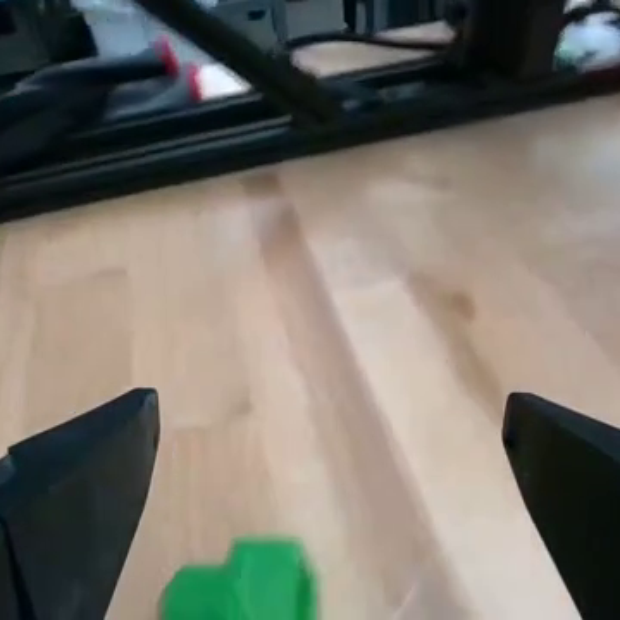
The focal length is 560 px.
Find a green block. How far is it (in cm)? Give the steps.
Pixel: (240, 586)
Endpoints: (173, 577), (314, 577)
Apparent size = 314 - 173 = 141 px
Real size ≈ 3.9 cm
Depth = focal length · real size / apparent size = 560 · 3.9 / 141 = 15.5 cm
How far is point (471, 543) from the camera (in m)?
0.176
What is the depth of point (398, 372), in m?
0.228
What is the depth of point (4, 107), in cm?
37.2
